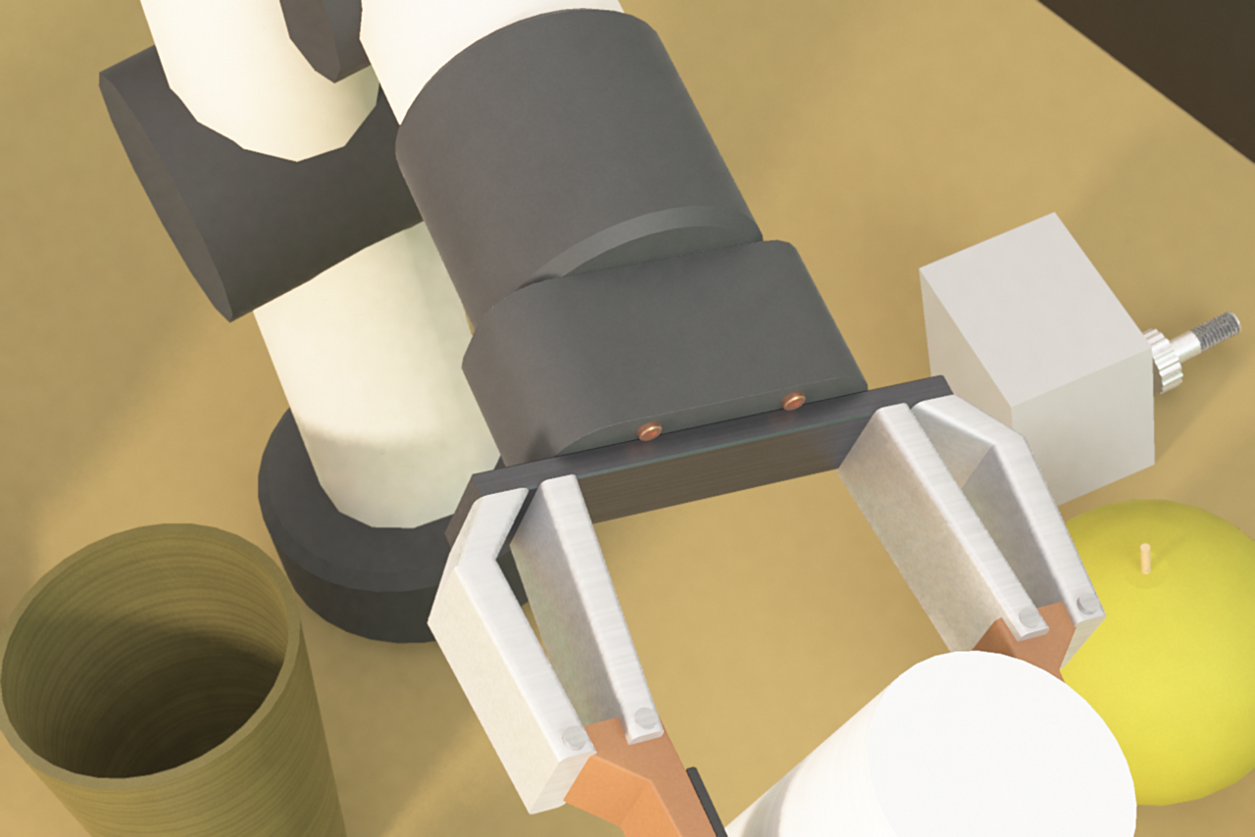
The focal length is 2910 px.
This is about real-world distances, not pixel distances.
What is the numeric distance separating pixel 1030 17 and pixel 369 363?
0.315 m

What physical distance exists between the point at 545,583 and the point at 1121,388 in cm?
31.4

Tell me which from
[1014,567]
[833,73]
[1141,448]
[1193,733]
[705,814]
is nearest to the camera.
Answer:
[705,814]

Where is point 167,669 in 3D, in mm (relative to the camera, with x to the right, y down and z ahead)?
(-129, 70, 813)

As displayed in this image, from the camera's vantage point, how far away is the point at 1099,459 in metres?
0.861

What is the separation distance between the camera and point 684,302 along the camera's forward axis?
23.53 inches

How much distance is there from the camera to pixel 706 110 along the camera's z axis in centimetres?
99.6

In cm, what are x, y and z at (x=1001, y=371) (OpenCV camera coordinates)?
(10.7, -1.3, 83.5)

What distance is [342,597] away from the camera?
2.821 feet

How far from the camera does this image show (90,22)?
1.074 m

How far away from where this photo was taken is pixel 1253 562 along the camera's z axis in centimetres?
76.7

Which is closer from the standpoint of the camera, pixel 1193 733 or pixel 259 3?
pixel 259 3

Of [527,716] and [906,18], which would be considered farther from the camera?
[906,18]

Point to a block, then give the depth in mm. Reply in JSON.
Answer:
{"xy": [1044, 353], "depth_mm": 837}

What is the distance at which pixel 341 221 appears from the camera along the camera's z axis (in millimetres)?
745

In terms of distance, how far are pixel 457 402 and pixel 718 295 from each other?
241 millimetres

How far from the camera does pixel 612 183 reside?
0.594 metres

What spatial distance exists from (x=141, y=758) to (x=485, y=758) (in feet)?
0.325
